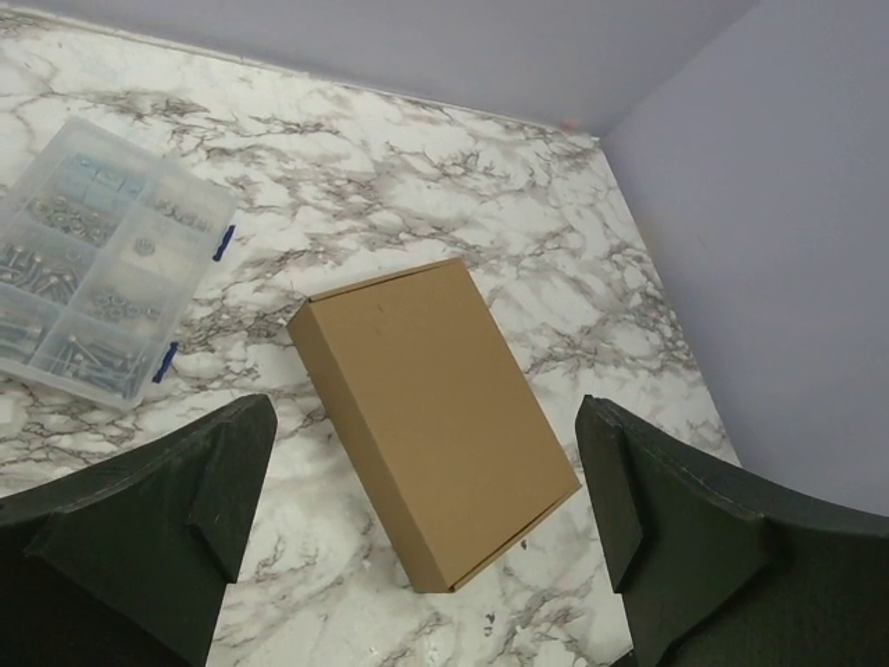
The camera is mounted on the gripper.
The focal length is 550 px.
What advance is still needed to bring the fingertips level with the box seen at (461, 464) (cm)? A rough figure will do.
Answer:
Around 14 cm.
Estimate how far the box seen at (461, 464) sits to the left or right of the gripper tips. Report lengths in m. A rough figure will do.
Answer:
Right by 0.02 m.
